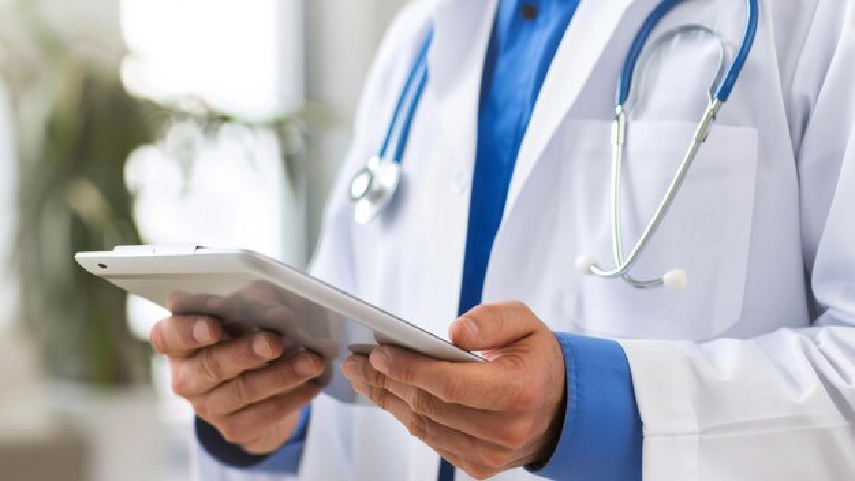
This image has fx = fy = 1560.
Between the blue cuff at (253, 461) and the white tablet at (264, 304), the one that lies farther from the camera is the blue cuff.
The breadth of the blue cuff at (253, 461) is about 7 centimetres.
Comparing the stethoscope chest piece with the lab coat chest pocket, the nearer to the camera is the lab coat chest pocket.
Edge to edge, the lab coat chest pocket spans 13 centimetres.
Between the white tablet at (264, 304) and the blue cuff at (253, 461), the distance is 28 centimetres.
